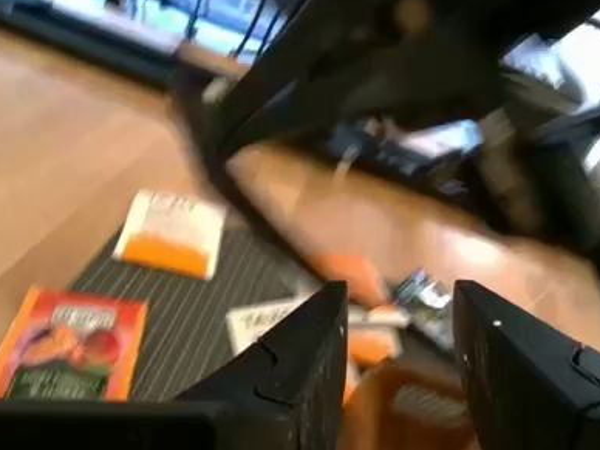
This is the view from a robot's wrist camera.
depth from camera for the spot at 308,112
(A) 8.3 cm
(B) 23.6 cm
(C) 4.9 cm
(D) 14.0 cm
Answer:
D
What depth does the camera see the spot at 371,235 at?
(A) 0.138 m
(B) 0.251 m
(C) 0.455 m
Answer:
C
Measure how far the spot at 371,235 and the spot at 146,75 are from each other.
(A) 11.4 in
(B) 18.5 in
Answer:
A
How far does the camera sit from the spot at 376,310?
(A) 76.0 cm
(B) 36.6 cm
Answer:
B
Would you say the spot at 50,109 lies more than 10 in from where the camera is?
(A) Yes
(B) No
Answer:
A
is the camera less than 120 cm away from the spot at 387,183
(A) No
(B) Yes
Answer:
B
